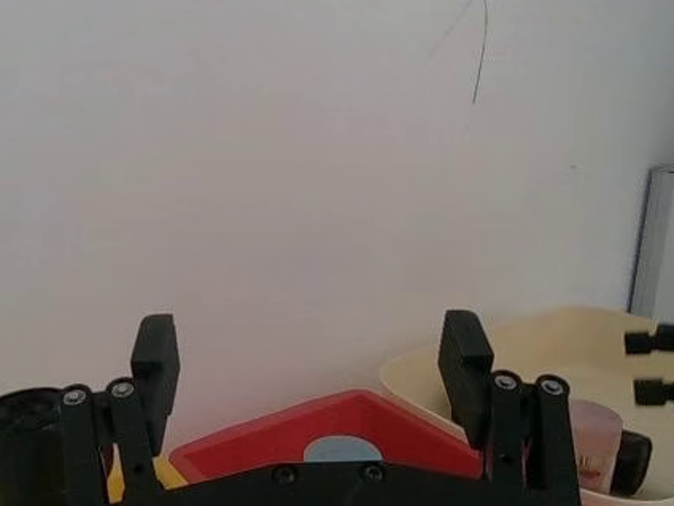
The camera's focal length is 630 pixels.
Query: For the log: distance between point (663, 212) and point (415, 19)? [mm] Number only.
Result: 524
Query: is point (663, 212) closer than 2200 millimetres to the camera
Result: yes
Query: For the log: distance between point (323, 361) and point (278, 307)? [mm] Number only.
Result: 78
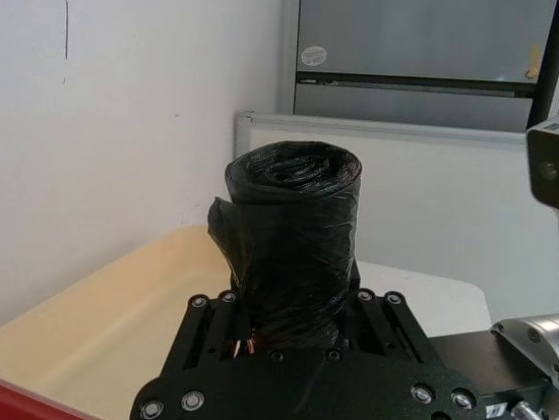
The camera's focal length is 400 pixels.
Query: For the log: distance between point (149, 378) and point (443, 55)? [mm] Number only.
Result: 890
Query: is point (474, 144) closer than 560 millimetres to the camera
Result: no
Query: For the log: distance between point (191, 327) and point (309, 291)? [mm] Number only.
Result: 43
